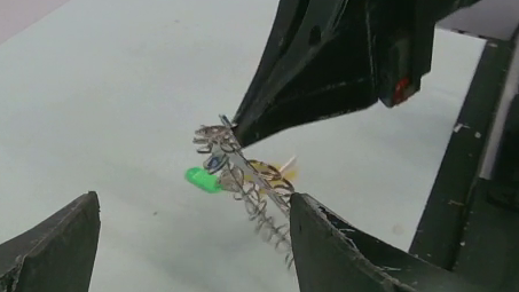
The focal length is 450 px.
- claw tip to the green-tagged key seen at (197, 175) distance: 37.6 centimeters
